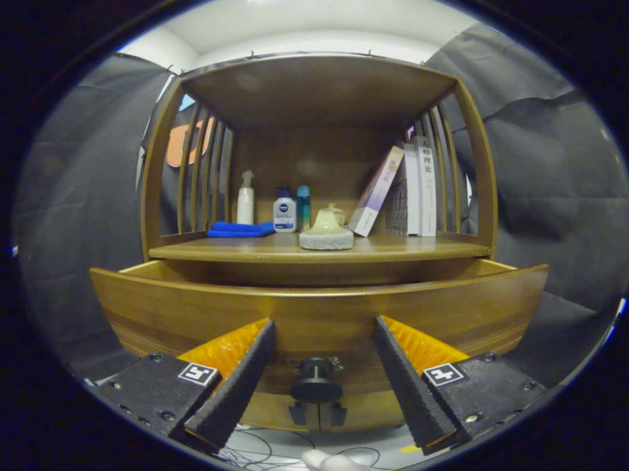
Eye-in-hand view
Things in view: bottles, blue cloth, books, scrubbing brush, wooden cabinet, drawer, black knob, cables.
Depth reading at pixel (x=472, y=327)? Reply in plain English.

Approximately 140 millimeters.

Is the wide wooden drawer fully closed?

No, it's pulled open.

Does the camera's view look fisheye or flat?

Fisheye

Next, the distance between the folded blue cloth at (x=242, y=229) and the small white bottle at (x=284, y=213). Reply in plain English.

137 millimeters or so.

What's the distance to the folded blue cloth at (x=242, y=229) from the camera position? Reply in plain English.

About 458 millimeters from the camera.

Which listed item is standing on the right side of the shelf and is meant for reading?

Books

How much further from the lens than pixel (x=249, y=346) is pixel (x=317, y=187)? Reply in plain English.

Pixel (x=317, y=187) is 484 millimeters farther back.

